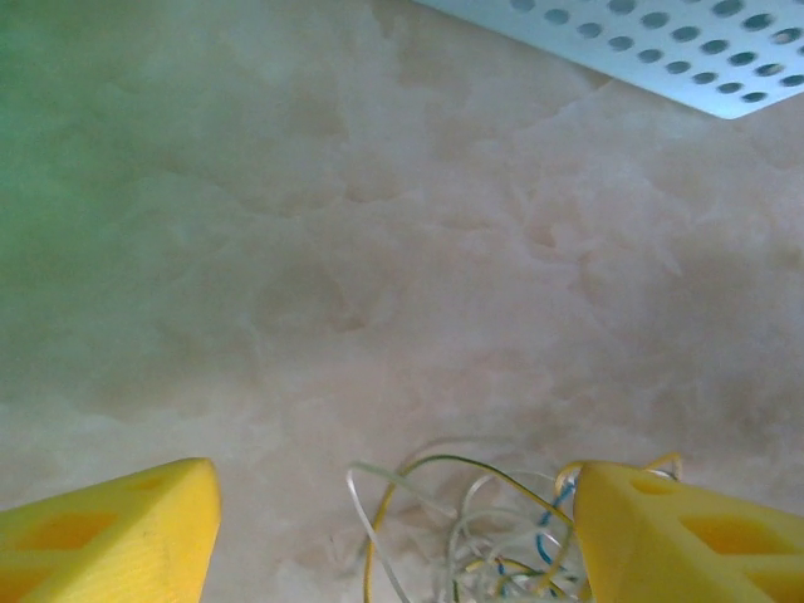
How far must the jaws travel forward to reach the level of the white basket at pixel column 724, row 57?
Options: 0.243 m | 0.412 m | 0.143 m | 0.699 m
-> 0.143 m
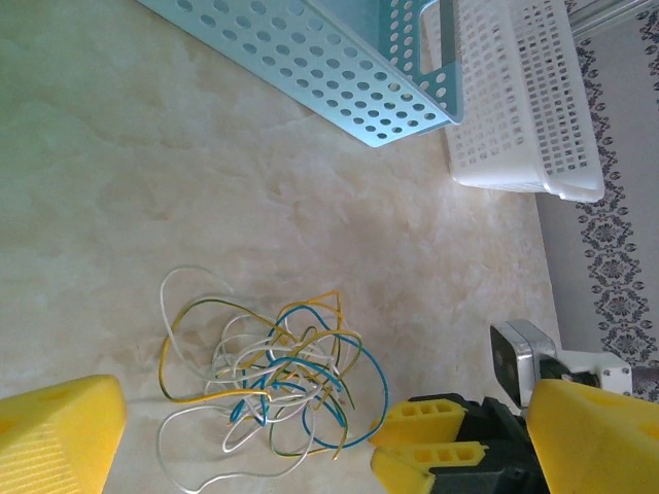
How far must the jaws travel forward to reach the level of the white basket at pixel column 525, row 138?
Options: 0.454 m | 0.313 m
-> 0.313 m
